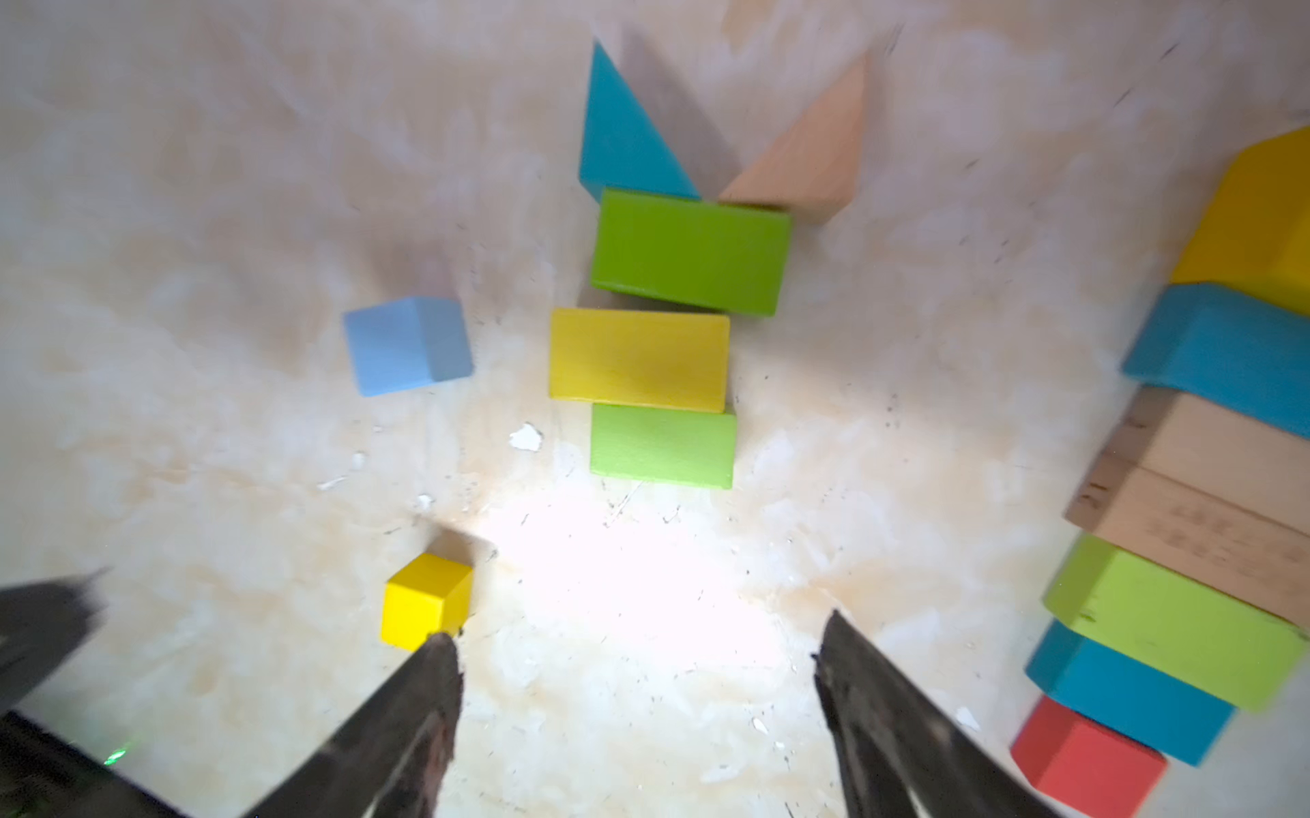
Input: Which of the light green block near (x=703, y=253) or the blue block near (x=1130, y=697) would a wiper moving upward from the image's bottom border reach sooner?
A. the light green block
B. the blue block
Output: B
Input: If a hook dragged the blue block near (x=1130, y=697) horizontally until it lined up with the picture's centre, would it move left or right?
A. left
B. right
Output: A
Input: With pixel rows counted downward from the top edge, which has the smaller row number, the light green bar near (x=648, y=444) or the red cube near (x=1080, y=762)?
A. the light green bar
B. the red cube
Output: A
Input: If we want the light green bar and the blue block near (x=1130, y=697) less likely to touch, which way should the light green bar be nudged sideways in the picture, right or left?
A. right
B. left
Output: B
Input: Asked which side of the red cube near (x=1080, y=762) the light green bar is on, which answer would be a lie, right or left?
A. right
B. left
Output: A
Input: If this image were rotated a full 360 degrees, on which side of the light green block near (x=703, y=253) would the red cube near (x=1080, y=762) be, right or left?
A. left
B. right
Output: B
